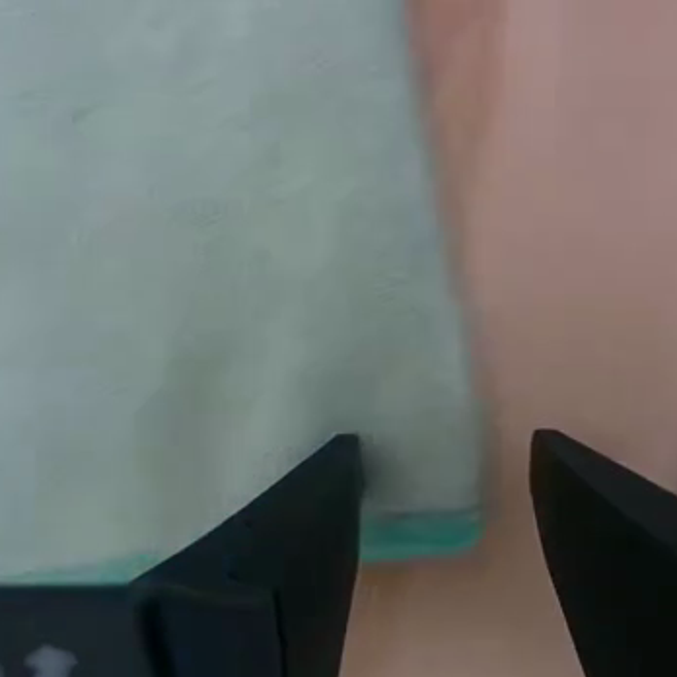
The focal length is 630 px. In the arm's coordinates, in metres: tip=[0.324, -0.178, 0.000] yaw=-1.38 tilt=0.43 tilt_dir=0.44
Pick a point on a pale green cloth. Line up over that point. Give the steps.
Pale green cloth: pixel (102, 286)
Going straight down, the gripper lands at: (442, 458)
Error right in the picture ≈ -0.067 m
Error up in the picture ≈ 0.032 m
Picture right, in the arm's axes = (cos(yaw), sin(yaw)) = (cos(-1.38), sin(-1.38)) = (0.190, -0.982)
Picture up, in the arm's axes = (-sin(yaw), cos(yaw)) = (0.982, 0.190)
Move = error right · picture right + error up · picture up = -0.067 · (0.190, -0.982) + 0.032 · (0.982, 0.190) = (0.019, 0.072) m
New position = tip + move = (0.324, -0.178) + (0.019, 0.072) = (0.343, -0.106) m
Length of the move = √(0.019² + 0.072²) = 0.074 m
Already lined up (within 0.02 m)? 0.074 ≥ 0.02, so no
